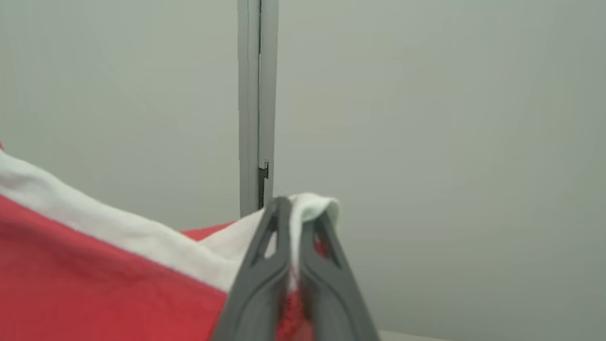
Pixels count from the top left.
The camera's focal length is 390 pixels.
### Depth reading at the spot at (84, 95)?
738mm

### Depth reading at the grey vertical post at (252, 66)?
674mm

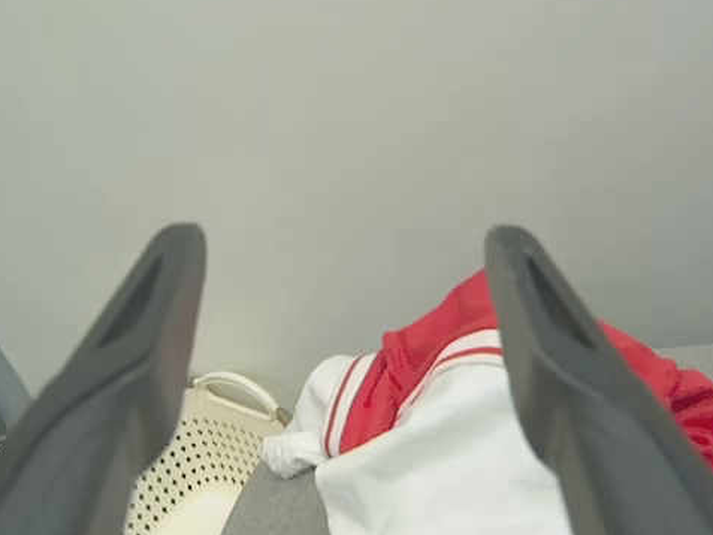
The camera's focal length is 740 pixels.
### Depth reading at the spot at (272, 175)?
664mm

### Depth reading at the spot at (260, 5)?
568mm

